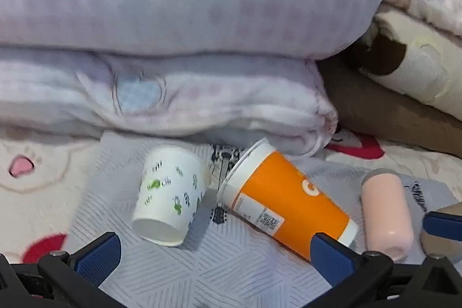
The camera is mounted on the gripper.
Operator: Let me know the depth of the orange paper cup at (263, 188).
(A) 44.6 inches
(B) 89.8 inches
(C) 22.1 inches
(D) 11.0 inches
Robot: (D) 11.0 inches
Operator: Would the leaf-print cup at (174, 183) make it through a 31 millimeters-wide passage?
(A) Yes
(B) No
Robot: (B) No
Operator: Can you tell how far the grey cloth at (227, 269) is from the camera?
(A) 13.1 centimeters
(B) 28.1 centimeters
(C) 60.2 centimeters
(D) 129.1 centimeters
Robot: (B) 28.1 centimeters
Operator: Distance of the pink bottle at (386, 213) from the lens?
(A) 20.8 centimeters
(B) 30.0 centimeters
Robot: (B) 30.0 centimeters
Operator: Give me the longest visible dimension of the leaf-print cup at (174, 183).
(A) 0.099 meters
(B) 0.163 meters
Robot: (A) 0.099 meters
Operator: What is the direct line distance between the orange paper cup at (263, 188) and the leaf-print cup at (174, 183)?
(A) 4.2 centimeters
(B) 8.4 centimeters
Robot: (B) 8.4 centimeters
